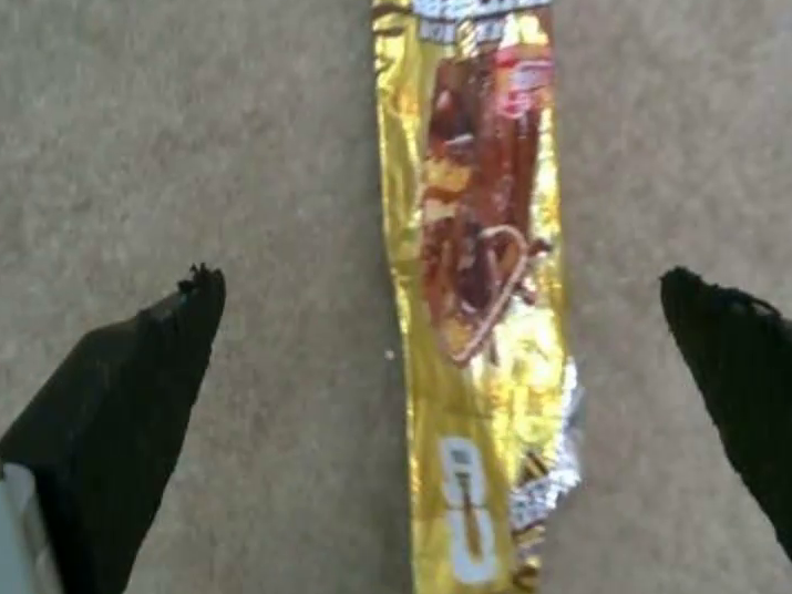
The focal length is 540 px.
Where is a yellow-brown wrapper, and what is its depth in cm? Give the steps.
Pixel: (475, 224)
Opposite edges: (390, 270), (562, 258)
Apparent size = √((562 - 390)² + (270 - 258)²) = 172 px
Physical size ≈ 6.4 cm
Depth = focal length × physical size / apparent size = 540 × 6.4 / 172 = 20.1 cm
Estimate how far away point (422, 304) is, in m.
0.188
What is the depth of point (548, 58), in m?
0.214
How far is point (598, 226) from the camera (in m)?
0.217
